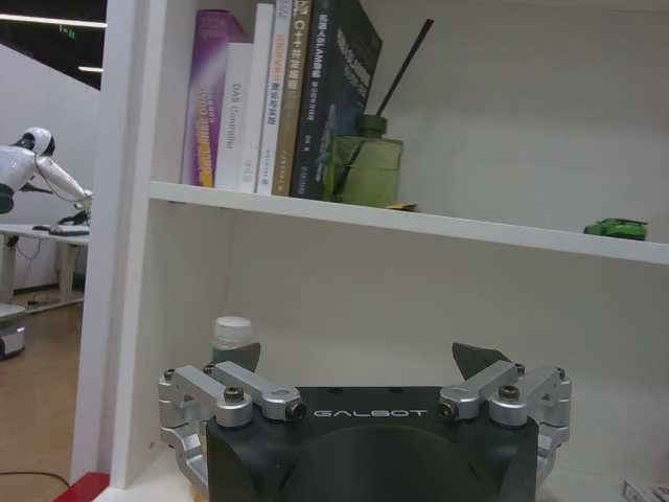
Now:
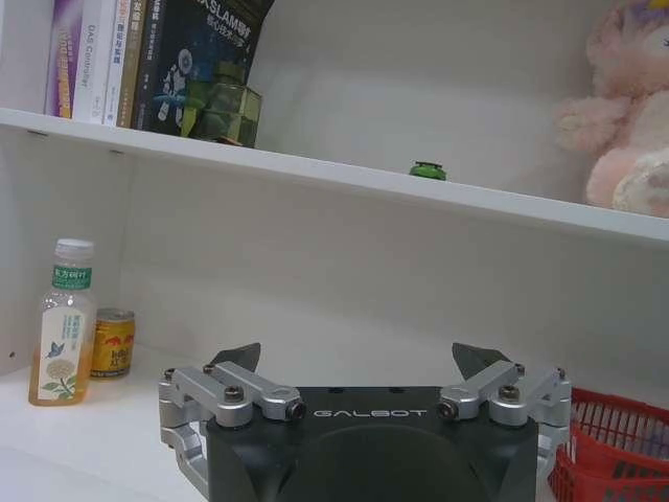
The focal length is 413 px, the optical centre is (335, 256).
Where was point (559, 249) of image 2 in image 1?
out of view
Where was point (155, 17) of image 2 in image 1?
[316, 74]
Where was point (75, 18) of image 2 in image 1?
[217, 76]
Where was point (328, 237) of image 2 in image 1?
[456, 285]
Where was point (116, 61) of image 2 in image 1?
[270, 122]
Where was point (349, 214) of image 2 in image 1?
[478, 260]
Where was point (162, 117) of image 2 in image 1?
[318, 178]
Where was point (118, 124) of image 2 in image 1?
[274, 190]
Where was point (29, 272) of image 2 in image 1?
[165, 353]
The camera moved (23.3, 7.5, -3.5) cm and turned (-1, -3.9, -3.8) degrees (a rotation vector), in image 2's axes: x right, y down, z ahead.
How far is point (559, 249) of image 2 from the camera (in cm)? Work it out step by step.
In image 1: out of view, so can't triangulate
Depth ≈ 57.7 cm
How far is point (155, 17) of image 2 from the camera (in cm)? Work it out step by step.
In image 1: (316, 74)
Lens distortion: small
With the camera's turn undone = (316, 74) rotated by (1, 3.9, 3.8) degrees = (357, 65)
Parallax in x = 357 - 155 = 202 px
Pixels from centre = 357 - 335 = 22 px
Depth = (focal length × move right - pixels from centre × move ahead) / parallax = (413 × 23.3 - 22 × (-3.5)) / 202 = (9622.9 - (-77)) / 202 = 9699.9 / 202 = 48.0 cm
